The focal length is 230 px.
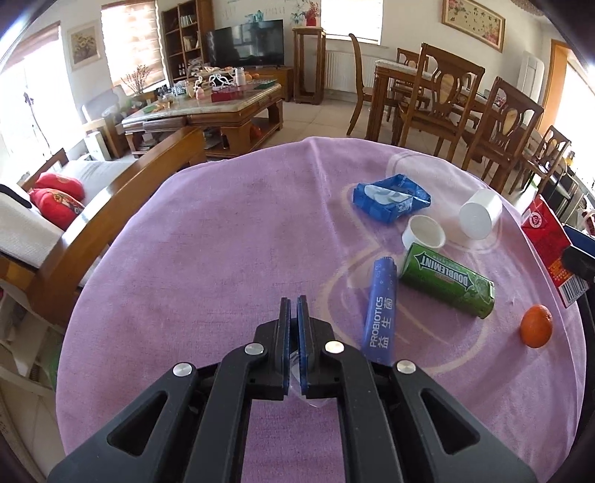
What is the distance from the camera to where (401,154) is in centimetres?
25.3

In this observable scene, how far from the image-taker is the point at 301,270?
16.3cm

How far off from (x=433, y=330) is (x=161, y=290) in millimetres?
198

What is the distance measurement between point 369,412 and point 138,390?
0.142 metres

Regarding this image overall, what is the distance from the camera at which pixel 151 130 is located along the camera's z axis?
1.421 m

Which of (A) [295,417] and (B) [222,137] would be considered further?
(B) [222,137]

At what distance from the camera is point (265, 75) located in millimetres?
2294

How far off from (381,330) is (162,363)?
0.141 metres

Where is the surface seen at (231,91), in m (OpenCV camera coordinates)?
(-0.426, -1.108, 1.302)

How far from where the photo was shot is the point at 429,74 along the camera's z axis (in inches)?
35.11

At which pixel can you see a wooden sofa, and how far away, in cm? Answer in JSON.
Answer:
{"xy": [112, 208], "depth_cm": 48.4}

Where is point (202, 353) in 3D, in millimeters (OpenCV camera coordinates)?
(-56, 65, 125)

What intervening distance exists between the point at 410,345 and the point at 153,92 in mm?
2937

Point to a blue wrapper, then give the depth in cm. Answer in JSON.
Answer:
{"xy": [391, 197], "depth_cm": 18.0}

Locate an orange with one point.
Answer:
[536,325]

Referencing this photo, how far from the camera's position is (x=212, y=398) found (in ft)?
0.181

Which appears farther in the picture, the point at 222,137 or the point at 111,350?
the point at 222,137

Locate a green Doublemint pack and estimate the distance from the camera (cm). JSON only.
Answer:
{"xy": [446, 284], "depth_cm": 14.0}

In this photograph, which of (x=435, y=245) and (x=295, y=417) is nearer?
(x=295, y=417)

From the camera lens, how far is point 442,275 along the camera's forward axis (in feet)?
0.461

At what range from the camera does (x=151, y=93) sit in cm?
187.6
